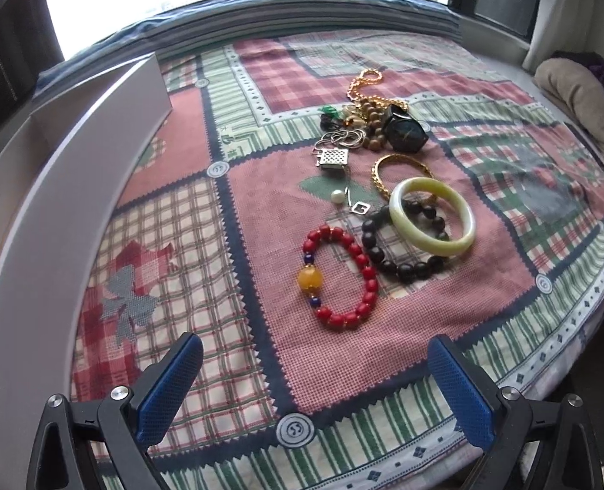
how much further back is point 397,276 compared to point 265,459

6.9 cm

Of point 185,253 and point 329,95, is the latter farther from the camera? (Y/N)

Y

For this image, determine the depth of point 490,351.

15.1 cm

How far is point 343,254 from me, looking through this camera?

20.1 cm

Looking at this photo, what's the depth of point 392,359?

15.1 cm

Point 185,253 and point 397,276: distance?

16.6 cm

